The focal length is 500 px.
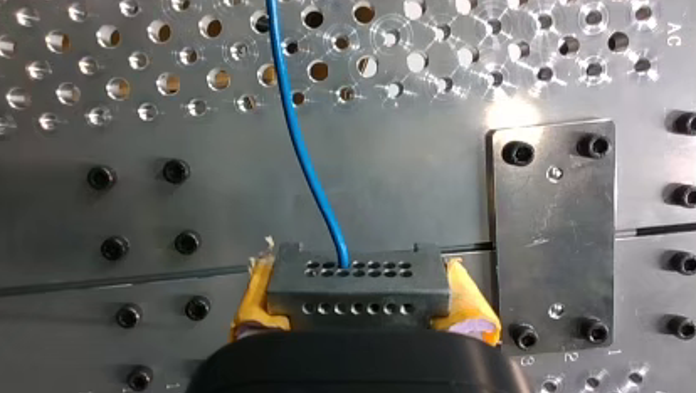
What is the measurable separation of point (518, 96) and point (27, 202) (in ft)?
0.679

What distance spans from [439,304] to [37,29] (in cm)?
18.9

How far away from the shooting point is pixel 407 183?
0.213 meters

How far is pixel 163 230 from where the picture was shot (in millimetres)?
215

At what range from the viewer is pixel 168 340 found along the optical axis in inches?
8.79

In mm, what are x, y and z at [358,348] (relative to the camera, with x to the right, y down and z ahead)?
(2, 24, 79)

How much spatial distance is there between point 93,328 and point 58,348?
0.062 ft

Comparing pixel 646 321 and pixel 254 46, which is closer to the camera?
pixel 254 46

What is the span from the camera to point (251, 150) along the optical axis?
0.209 m

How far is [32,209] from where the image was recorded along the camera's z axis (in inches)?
8.35

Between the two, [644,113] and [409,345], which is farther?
[644,113]

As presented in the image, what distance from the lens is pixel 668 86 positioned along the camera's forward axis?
208 millimetres

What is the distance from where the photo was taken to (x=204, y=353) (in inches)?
8.86

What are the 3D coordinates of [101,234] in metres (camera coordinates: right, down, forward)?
(-0.104, 0.016, 0.215)

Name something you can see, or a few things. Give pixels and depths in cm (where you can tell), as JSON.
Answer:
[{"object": "clamped connector", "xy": [357, 284], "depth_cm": 11.2}, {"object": "blue cable", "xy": [298, 148]}, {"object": "flat plate", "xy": [552, 234], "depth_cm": 21.4}]

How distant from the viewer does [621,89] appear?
207 mm

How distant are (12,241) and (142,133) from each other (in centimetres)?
7.3

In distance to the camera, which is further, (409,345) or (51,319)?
(51,319)
